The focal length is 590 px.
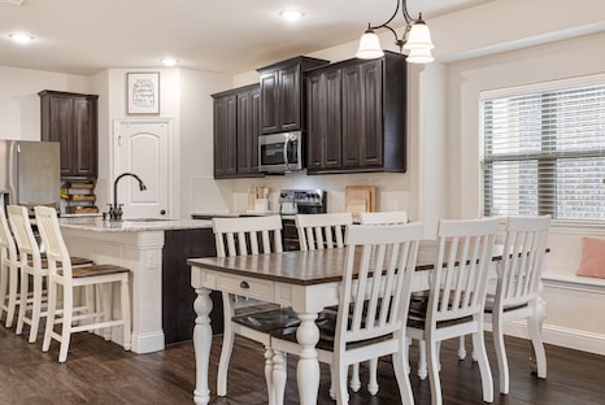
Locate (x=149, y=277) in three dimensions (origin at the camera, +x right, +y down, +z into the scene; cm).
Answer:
(-110, 54, 428)

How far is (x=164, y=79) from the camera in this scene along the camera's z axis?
727 centimetres

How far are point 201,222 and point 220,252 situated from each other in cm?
119

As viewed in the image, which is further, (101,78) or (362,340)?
(101,78)

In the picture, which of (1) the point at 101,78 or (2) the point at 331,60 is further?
(1) the point at 101,78

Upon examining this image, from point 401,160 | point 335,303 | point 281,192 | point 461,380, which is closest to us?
point 335,303

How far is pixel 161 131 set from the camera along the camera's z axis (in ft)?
23.9

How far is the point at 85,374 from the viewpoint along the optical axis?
3.77 metres

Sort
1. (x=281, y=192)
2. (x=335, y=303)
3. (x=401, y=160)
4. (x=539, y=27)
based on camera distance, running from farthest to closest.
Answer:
(x=281, y=192)
(x=401, y=160)
(x=539, y=27)
(x=335, y=303)

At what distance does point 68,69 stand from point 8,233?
2.98 m

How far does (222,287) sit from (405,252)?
0.94 m

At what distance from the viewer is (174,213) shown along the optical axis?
7308 mm

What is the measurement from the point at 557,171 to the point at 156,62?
4.69 m

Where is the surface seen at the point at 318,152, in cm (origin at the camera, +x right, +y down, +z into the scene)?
(16, -50, 581)

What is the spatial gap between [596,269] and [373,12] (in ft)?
8.82

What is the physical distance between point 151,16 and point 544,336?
4162 mm

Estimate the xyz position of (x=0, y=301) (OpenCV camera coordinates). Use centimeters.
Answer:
(-269, 88, 534)

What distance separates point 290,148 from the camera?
6.06m

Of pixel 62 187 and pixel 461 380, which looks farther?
pixel 62 187

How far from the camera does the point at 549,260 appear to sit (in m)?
4.65

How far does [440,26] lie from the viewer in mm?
5017

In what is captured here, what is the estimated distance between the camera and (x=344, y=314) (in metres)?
2.53

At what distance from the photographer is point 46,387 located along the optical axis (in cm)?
353
